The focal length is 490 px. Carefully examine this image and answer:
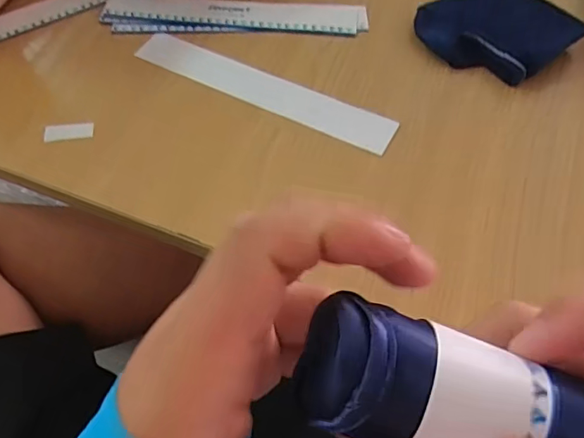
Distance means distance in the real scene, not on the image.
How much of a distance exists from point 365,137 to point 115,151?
0.178 metres

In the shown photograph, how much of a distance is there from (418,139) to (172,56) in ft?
0.675

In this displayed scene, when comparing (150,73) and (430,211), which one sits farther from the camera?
(150,73)

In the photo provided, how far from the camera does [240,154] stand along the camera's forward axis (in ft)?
1.135

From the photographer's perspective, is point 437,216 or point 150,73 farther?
point 150,73

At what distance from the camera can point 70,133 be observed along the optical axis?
353mm

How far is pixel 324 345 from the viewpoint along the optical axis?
0.152 metres

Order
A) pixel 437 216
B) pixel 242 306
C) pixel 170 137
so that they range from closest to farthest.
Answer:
pixel 242 306 < pixel 437 216 < pixel 170 137

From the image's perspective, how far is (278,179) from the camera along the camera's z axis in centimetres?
33.8

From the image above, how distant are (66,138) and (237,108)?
0.126m

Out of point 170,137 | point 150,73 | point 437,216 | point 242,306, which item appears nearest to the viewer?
point 242,306

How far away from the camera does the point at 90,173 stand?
33.5 centimetres

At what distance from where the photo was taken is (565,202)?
31.4 cm

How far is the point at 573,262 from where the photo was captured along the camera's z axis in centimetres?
29.5

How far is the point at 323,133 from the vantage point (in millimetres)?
358

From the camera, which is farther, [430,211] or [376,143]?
[376,143]

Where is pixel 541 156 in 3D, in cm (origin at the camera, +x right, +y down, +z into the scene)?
(16.6, -4.1, 33.6)

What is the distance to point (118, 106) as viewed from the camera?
364 mm

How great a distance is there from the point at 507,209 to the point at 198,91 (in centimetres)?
23.3

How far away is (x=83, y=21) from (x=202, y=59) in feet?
0.391

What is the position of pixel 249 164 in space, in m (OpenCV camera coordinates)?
(-0.030, -0.037, 0.342)

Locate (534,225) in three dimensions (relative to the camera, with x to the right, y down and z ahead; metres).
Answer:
(0.148, 0.004, 0.308)

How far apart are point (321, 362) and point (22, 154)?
0.951 feet
